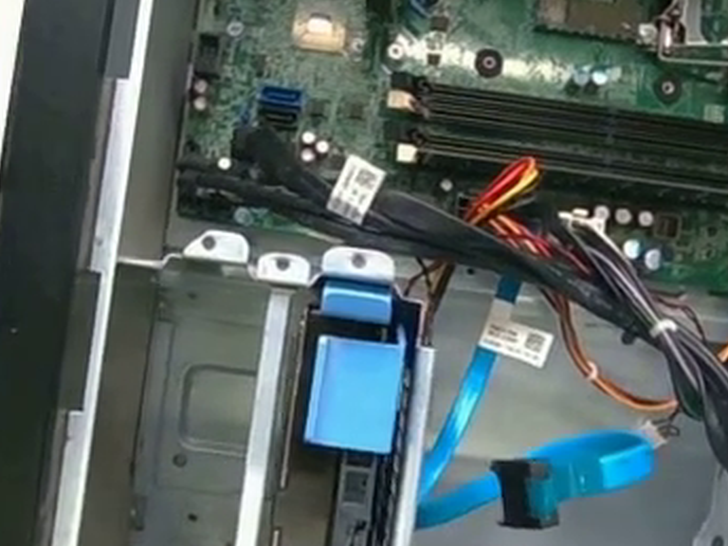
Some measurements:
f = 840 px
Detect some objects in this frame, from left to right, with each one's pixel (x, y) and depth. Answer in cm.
- blue plastic drive latch: [356, 390]; 20.2 cm
- blue plastic drive latch: [373, 303]; 19.9 cm

